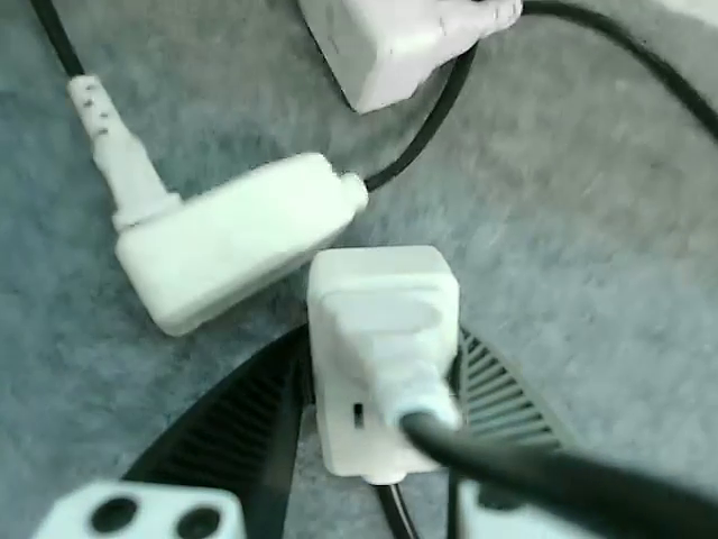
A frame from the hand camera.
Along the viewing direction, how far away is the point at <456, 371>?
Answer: 10.6 centimetres
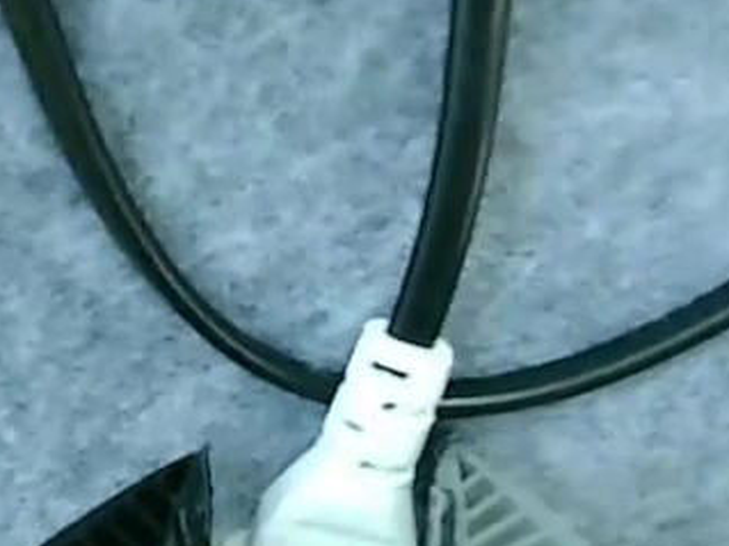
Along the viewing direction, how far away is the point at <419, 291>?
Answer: 10.7 centimetres
